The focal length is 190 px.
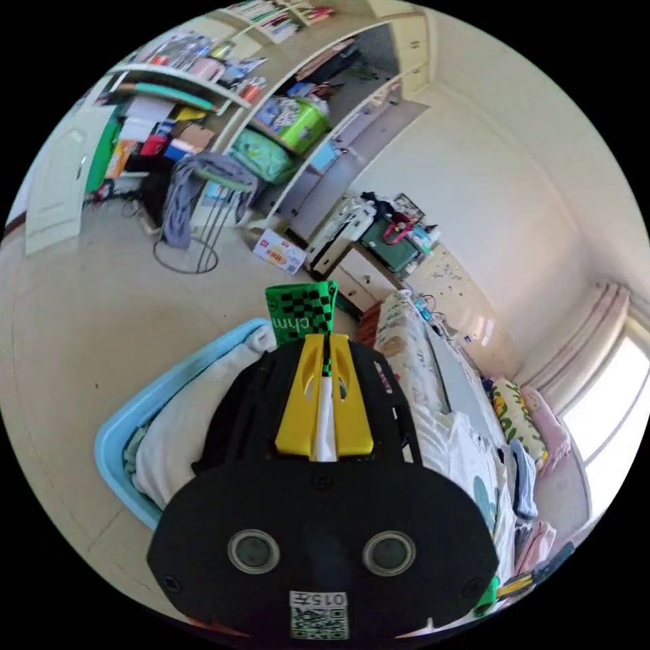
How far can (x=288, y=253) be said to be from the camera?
139.4 centimetres

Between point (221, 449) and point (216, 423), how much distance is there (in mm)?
70

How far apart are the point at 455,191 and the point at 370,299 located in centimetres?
159.7

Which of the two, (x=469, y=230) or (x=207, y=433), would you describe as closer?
(x=207, y=433)

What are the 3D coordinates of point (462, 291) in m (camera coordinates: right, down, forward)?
(1.492, -0.446, 1.761)

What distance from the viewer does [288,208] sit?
193.0 centimetres

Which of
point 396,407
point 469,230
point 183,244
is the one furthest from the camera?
point 469,230

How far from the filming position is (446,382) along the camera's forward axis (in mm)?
566

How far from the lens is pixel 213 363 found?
424 millimetres

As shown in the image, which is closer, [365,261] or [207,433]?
[207,433]

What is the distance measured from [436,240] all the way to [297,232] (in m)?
1.529

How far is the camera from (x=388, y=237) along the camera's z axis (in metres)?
1.525

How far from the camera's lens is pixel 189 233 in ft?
2.642

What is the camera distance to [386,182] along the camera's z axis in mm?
1554

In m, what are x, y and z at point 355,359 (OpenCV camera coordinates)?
(0.015, 0.015, 0.098)

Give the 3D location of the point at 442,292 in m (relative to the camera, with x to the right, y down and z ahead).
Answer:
(1.240, -0.429, 1.812)

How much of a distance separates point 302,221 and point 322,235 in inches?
23.30

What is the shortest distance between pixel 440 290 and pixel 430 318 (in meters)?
0.601

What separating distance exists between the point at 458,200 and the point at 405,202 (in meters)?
0.623

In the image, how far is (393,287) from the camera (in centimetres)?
149.0

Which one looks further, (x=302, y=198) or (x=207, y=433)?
(x=302, y=198)

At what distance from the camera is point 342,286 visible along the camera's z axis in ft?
5.218

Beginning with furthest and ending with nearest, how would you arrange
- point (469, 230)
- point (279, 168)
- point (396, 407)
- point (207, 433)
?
point (469, 230)
point (279, 168)
point (207, 433)
point (396, 407)
